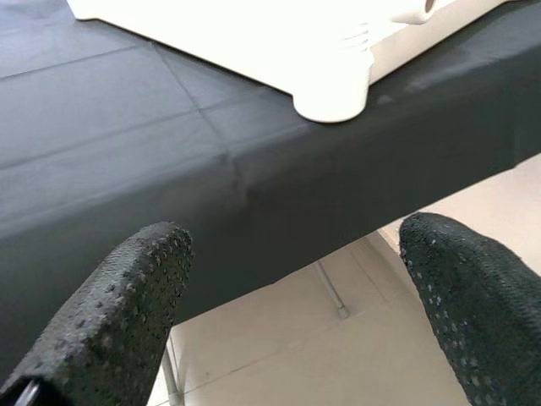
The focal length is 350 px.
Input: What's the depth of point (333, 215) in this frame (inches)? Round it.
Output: 10 in
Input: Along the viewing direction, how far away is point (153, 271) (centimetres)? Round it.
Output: 7 cm
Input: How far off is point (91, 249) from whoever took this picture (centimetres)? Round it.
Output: 20 cm
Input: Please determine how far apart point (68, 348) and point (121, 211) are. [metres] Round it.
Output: 0.16 m
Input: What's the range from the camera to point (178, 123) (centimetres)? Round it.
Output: 25 cm
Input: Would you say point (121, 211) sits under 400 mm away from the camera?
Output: yes
